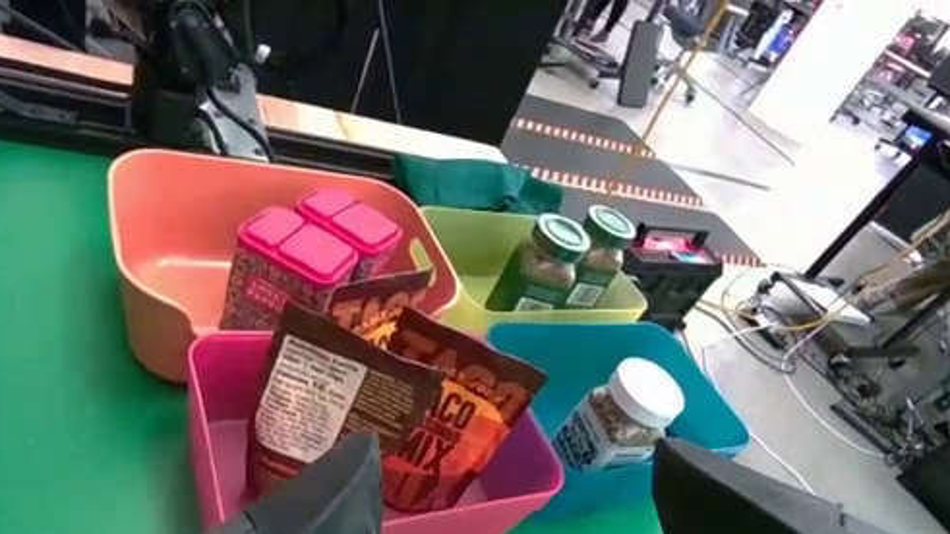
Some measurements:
Question: What is the distance that the fingertips are from the orange tray at (157, 215)?
Options: 388 mm | 787 mm | 95 mm | 192 mm
Answer: 388 mm

Question: What's the camera's distance to the pink tray at (457, 511)?
Options: 306 mm | 66 mm | 142 mm
Answer: 306 mm

Question: what in-plane offset gets the end effector aligned with the pink tray at (457, 511) in the wrist cam view
Options: left by 16 mm / up by 124 mm | left by 16 mm / down by 124 mm
Answer: left by 16 mm / down by 124 mm

